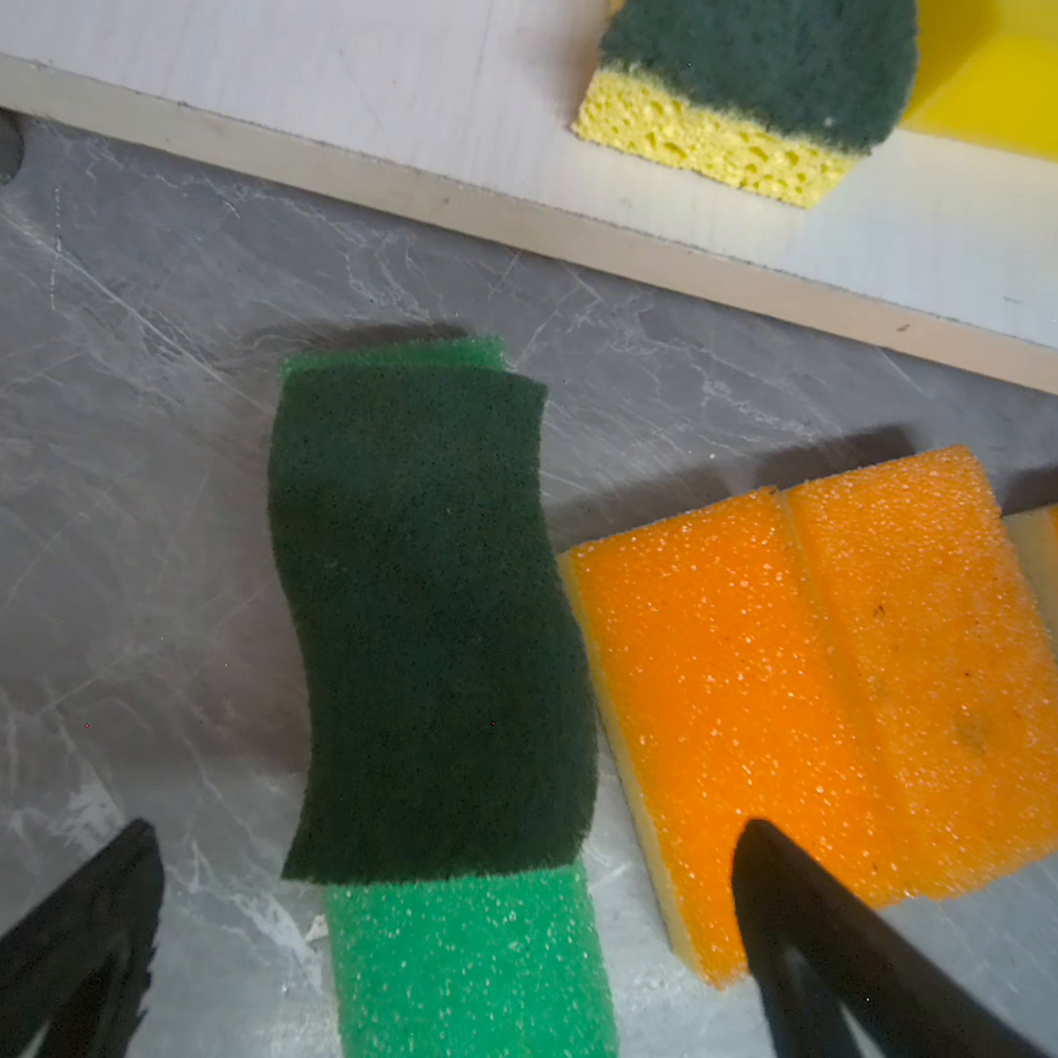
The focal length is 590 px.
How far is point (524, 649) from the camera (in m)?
0.141
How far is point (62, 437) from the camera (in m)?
0.180
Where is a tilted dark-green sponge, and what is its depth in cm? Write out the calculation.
Position in the image: (430, 622)
Opposite edges: (295, 623), (569, 612)
Apparent size = √((569 - 295)² + (623 - 612)²) = 274 px
Physical size ≈ 6.5 cm
Depth = focal length × physical size / apparent size = 590 × 6.5 / 274 = 14.0 cm
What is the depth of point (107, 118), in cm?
13.9
